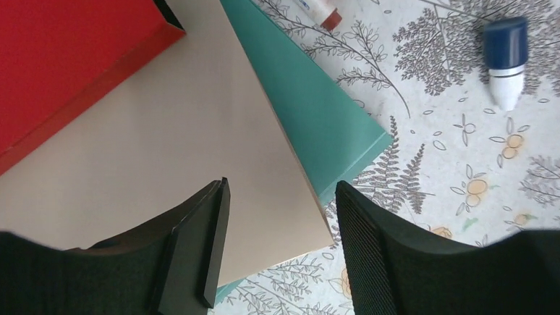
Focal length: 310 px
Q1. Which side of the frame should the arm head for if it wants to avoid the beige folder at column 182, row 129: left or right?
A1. right

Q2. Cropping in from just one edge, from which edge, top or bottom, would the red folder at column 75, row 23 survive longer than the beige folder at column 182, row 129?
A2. bottom

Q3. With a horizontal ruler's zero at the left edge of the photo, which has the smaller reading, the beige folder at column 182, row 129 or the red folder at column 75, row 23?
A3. the red folder

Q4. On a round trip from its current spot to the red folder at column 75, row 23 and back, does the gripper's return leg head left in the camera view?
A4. no

